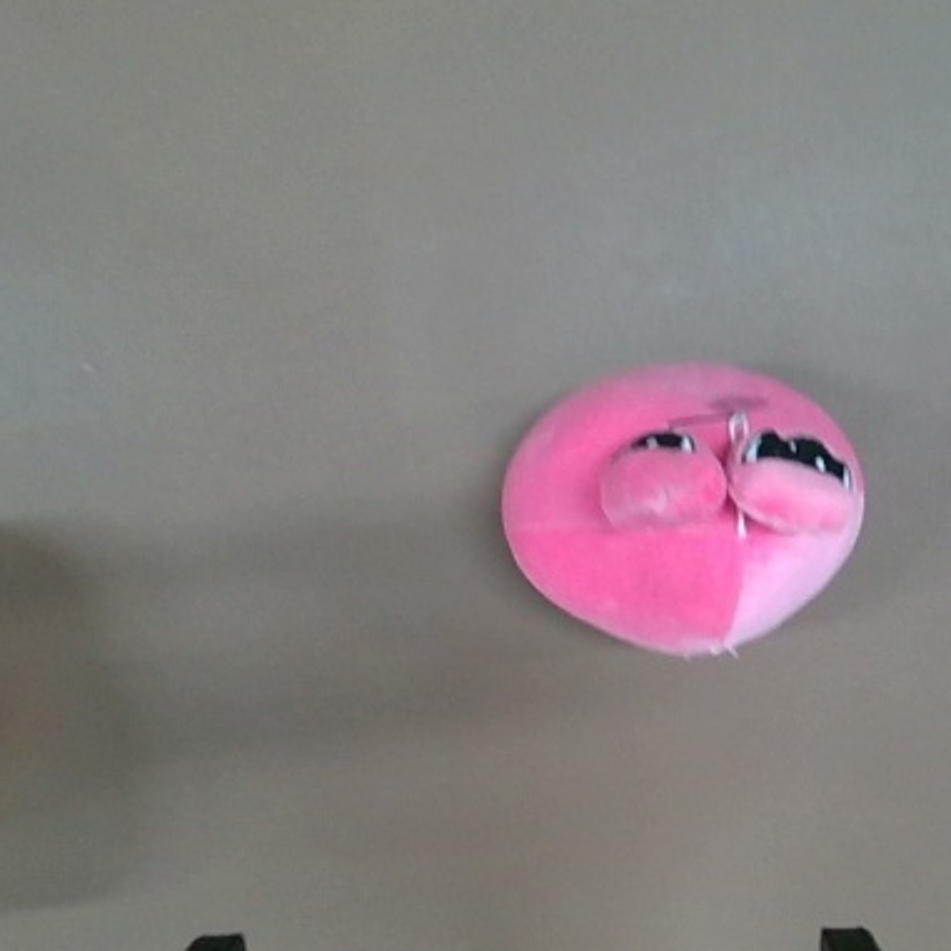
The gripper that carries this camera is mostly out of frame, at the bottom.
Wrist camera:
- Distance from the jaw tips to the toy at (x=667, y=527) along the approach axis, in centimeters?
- 25.8 centimeters
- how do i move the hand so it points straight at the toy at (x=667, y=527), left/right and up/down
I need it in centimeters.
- right: 4.2 centimeters, up: 5.8 centimeters
